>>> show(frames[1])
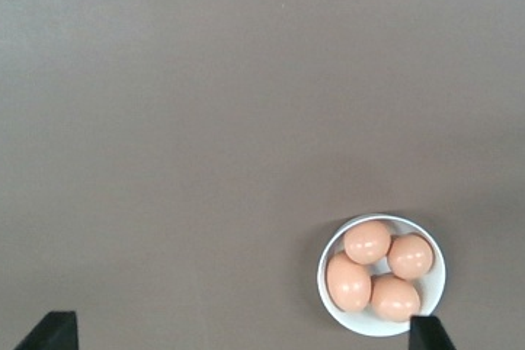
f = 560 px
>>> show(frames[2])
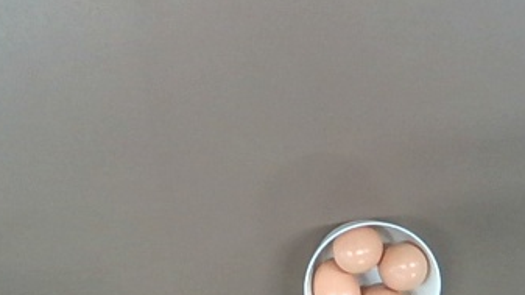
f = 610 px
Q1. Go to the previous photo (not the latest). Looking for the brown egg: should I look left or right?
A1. right

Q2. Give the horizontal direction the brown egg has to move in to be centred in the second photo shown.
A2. left

